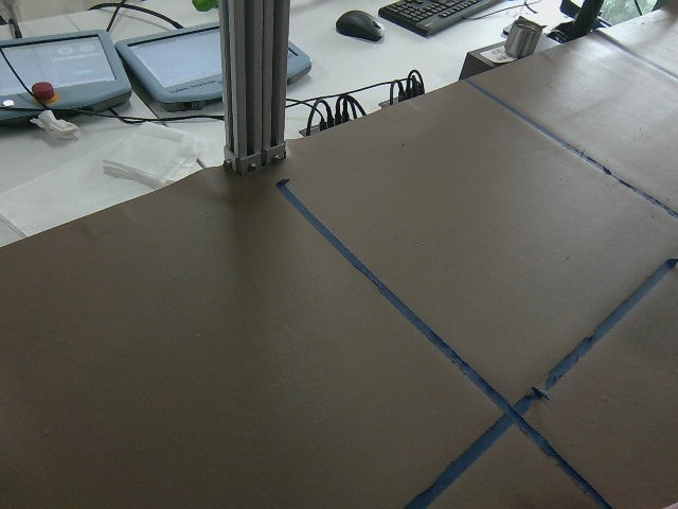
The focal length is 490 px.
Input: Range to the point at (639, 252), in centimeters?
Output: 56.7 cm or so.
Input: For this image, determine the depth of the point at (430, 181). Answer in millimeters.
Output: The camera is 607 mm from the point at (430, 181).
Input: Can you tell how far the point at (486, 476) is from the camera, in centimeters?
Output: That's 37.5 cm.
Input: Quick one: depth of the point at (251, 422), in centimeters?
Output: It's 38.1 cm away.
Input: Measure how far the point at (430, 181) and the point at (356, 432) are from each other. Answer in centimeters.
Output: Around 33.4 cm, point to point.
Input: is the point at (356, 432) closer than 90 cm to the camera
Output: Yes.
